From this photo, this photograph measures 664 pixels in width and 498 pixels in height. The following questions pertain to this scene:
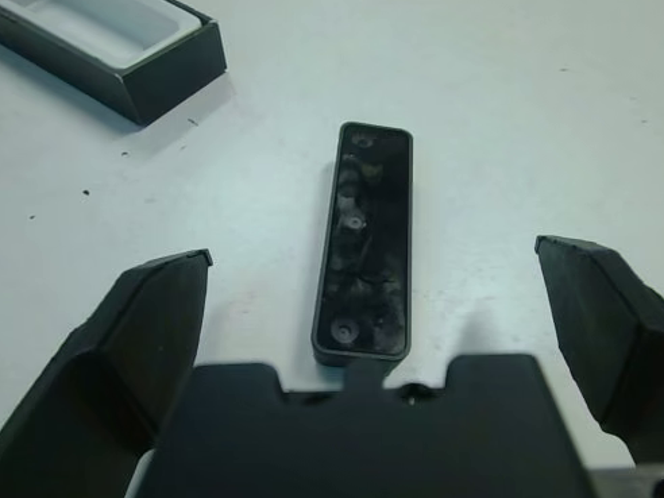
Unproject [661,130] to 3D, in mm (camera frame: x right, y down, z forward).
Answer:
(167, -61, 190)

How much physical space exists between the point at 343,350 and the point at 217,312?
0.045m

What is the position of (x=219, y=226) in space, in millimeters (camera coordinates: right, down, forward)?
(-39, -8, 147)

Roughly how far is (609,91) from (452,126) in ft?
0.325

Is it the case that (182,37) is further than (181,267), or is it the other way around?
(182,37)

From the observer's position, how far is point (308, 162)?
165 millimetres

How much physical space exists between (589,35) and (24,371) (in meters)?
0.309

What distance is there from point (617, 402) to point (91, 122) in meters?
0.196

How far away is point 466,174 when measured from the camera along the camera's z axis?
166 mm

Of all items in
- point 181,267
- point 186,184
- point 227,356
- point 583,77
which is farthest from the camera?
point 583,77

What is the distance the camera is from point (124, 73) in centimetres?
15.1

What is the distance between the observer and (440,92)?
193 mm

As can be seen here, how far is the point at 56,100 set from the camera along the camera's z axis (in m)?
0.174

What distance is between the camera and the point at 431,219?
0.153 metres

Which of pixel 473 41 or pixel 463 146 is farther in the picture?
pixel 473 41

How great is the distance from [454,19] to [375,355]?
0.675 feet

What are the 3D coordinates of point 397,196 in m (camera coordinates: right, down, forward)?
(0.022, -0.018, 0.136)

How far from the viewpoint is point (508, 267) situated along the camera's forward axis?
0.143 m

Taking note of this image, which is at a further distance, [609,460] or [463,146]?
[463,146]

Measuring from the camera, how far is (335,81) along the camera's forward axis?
0.192 meters

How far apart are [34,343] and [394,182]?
0.120 m

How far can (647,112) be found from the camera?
19.6 centimetres

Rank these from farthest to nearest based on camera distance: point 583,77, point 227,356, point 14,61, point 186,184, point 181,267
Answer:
point 583,77 > point 14,61 > point 186,184 > point 227,356 > point 181,267
